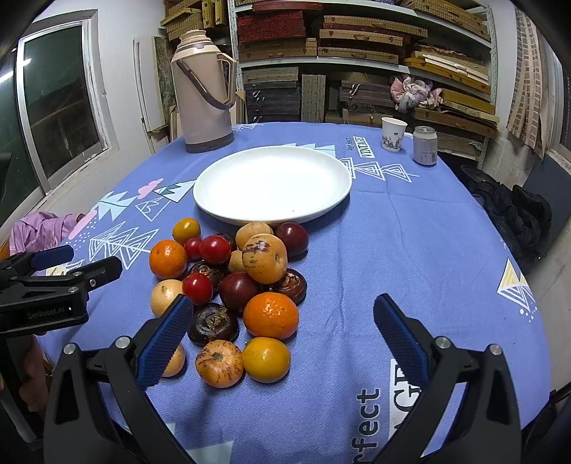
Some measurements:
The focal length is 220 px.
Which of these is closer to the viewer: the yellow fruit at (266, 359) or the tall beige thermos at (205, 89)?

The yellow fruit.

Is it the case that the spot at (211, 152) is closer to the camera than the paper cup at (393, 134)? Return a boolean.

False

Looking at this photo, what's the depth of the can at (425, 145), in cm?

Roughly 40.9 centimeters.

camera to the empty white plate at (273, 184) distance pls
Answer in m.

Roughly 0.380 meters.

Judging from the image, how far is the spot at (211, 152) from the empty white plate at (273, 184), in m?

Roughly 0.301 meters.

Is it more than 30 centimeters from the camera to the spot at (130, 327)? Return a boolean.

False

